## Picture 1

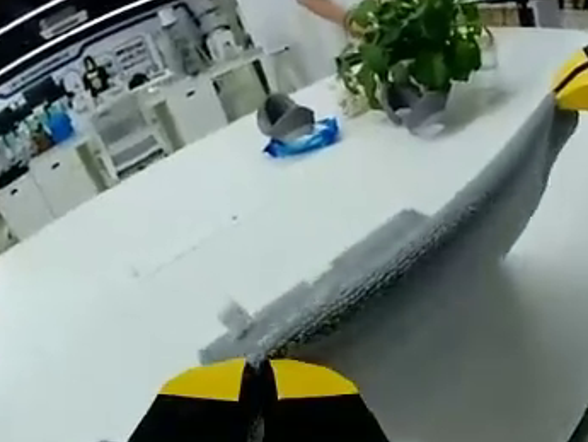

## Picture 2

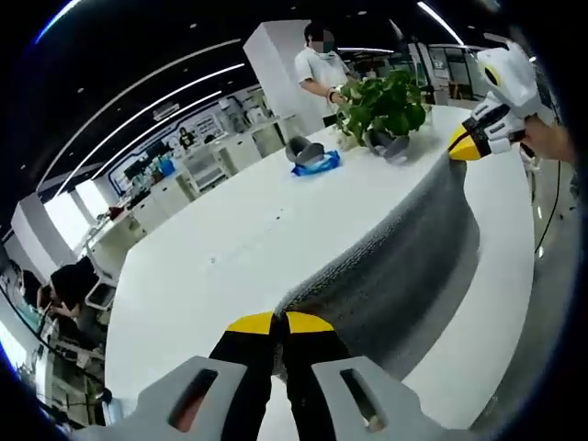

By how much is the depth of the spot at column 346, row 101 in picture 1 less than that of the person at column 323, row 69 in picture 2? 0.268m
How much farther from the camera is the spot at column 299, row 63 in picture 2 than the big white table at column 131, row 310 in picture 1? 0.628m
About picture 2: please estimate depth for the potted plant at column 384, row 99 0.473m
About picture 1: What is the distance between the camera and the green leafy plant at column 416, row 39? 0.652m
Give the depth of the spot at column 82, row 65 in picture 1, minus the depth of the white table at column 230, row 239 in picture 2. 4.386m
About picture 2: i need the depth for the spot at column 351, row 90 0.606m
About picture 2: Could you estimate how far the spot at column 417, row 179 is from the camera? 0.422m
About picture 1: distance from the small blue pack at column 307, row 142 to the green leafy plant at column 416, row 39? 0.330m
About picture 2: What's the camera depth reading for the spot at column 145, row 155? 4.462m
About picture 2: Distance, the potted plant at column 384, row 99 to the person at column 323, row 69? 1.031m
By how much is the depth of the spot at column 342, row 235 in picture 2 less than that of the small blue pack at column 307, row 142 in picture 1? 0.407m
